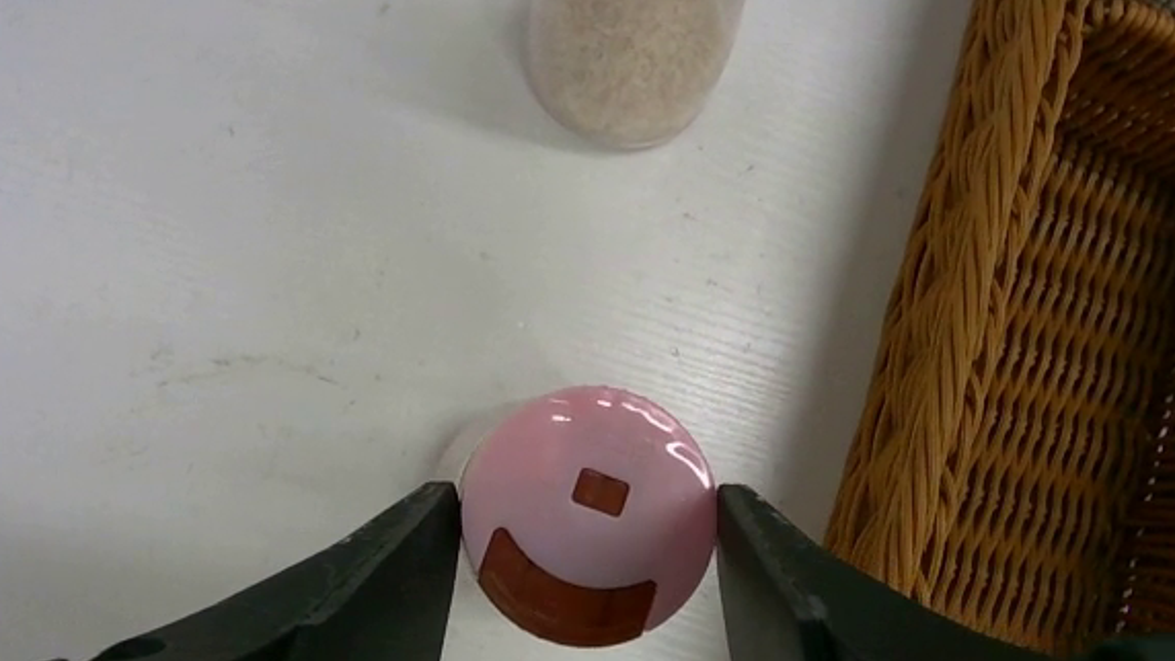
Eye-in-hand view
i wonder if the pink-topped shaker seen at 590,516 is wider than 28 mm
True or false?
True
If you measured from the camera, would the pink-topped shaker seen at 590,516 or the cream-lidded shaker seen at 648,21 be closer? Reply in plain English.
Between the pink-topped shaker seen at 590,516 and the cream-lidded shaker seen at 648,21, the one closer to the camera is the pink-topped shaker.
